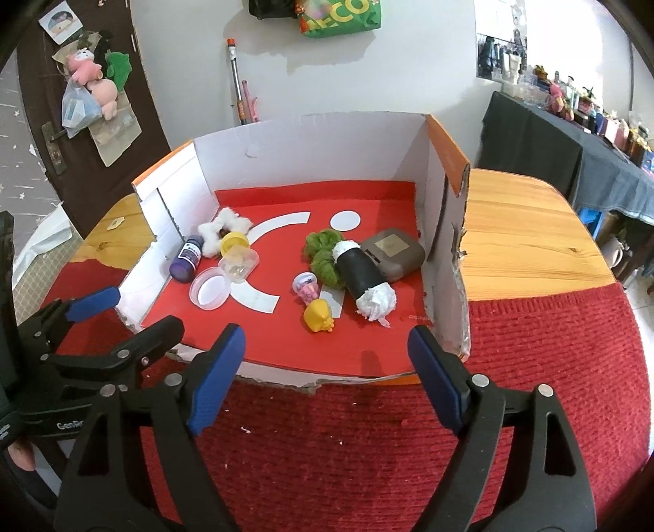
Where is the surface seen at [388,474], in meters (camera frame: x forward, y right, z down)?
(0.108, 0.038, 0.128)

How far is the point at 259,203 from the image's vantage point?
0.310 m

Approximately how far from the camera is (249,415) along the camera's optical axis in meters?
0.144

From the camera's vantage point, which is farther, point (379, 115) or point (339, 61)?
point (339, 61)

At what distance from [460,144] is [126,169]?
1761 mm

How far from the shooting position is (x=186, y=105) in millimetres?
1069

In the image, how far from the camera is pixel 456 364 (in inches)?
3.02

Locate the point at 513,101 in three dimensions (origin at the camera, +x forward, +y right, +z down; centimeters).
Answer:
(65.5, 76.7, -65.0)

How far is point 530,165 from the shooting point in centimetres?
64.9

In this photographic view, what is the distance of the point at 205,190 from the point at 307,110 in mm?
1010

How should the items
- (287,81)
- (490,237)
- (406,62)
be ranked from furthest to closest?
(287,81), (406,62), (490,237)

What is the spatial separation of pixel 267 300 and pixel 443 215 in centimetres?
16.0

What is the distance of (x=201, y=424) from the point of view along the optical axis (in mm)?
60

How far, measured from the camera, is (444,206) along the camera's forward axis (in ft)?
0.577

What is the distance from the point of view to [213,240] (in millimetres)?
257

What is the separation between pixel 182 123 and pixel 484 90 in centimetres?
164.0

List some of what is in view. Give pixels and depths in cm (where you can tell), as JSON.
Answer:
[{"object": "clear lid", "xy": [209, 292]}, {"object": "yellow-capped clear jar", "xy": [239, 258]}, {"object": "grey case", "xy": [392, 253], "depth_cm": 20.0}, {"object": "red knitted mat", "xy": [368, 450], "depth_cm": 12.1}, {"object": "open cardboard box", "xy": [310, 143], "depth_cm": 25.2}, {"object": "wooden table", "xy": [522, 233], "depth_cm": 23.1}]

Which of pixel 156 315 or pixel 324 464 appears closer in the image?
pixel 324 464
